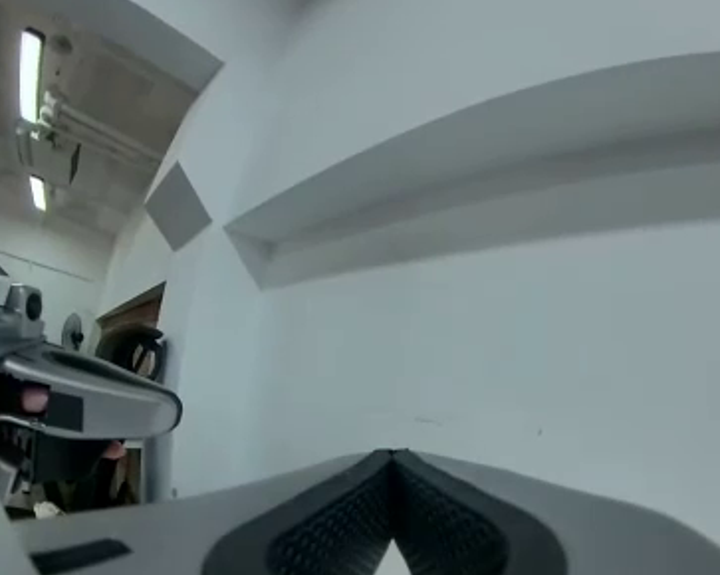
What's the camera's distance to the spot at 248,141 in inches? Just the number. 35.9
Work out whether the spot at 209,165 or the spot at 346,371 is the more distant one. spot at 209,165
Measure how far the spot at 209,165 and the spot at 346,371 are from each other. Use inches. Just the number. 27.6
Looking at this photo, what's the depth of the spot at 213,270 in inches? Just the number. 31.0
